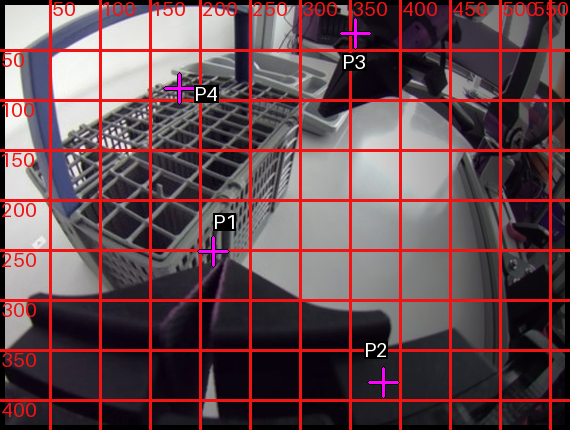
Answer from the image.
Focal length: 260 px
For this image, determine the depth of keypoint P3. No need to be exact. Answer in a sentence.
The camera is separated from keypoint P3 by 1030 mm.
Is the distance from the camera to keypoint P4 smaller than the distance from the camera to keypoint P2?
no
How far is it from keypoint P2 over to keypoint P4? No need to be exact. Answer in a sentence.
The real-world distance between keypoint P2 and keypoint P4 is approximately 257 mm.
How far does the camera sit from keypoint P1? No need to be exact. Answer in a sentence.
The z-distance from the camera to keypoint P1 is 150 mm.
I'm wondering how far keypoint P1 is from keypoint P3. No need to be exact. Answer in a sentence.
distance from keypoint P3 to keypoint P1 is roughly 1311 mm
